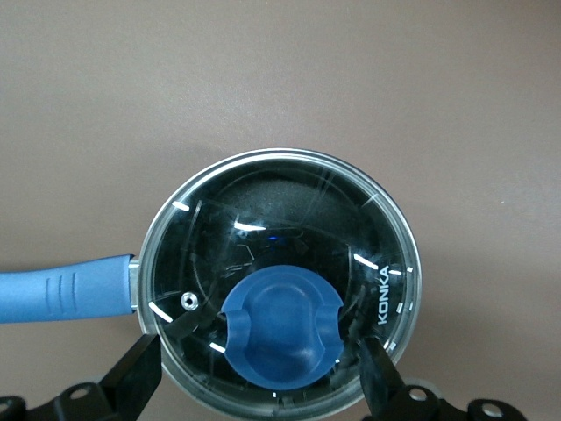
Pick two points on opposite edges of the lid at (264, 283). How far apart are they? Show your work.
Real span ≈ 16.5 cm
Endpoints: (139, 281), (419, 287)
Apparent span = √((419 - 139)² + (287 - 281)²) = 280 px
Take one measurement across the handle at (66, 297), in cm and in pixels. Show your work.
Real span ≈ 3.4 cm
Endpoints: (63, 267), (69, 319)
Apparent span = √((69 - 63)² + (319 - 267)²) = 52 px
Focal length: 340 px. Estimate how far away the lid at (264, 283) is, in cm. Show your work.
Distance = focal length · real span / apparent span = 340 · 16.5 / 280 = 20.0 cm
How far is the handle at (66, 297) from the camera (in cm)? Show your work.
Distance = focal length · real span / apparent span = 340 · 3.4 / 52 = 22.2 cm
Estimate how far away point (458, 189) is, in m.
0.289
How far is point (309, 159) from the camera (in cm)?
19.6
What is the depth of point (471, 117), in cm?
28.2
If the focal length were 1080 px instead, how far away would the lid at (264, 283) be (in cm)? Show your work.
Distance = focal length · real span / apparent span = 1080 · 16.5 / 280 = 63.6 cm
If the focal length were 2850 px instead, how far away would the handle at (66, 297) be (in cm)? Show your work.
Distance = focal length · real span / apparent span = 2850 · 3.4 / 52 = 186.3 cm
